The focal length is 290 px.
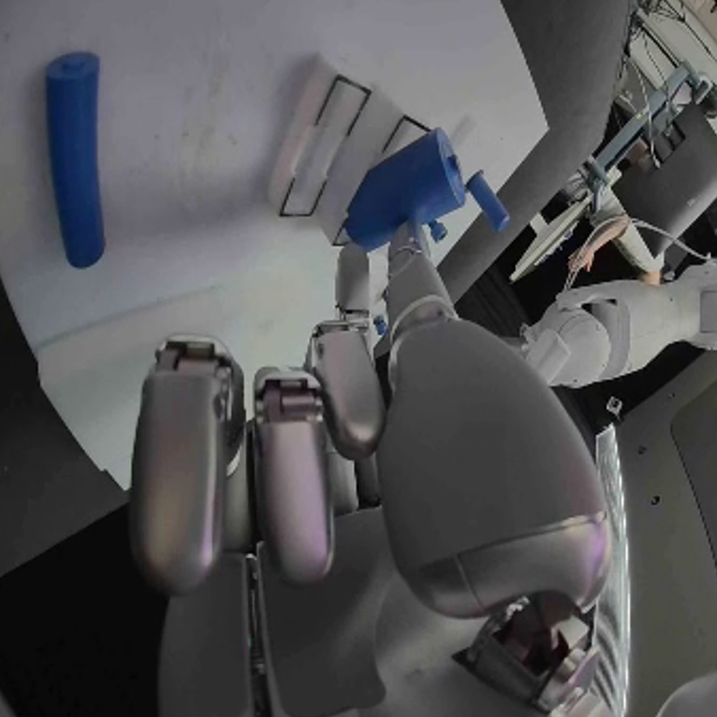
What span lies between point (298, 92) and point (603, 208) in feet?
4.870

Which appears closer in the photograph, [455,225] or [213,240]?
[213,240]

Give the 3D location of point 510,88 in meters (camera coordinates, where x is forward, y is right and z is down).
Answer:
(0.146, 0.103, -0.154)

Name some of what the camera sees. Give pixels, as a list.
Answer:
- blue rod (75,153)

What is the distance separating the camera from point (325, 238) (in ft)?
0.580

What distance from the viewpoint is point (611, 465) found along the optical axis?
1.848 metres

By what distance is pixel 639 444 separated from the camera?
1.657 metres

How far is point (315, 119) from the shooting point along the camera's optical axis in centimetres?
9.2

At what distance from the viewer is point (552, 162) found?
0.331 meters

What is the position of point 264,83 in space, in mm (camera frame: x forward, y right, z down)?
(79, -36, -75)

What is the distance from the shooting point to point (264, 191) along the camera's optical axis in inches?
4.68

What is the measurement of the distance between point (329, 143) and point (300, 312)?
0.137 metres

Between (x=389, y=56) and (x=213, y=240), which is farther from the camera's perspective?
(x=213, y=240)

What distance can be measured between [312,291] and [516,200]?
0.356m

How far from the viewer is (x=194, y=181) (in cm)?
9.2

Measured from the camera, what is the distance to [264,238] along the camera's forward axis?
142mm

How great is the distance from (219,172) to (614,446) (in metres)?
3.150

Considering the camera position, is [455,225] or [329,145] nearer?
[329,145]
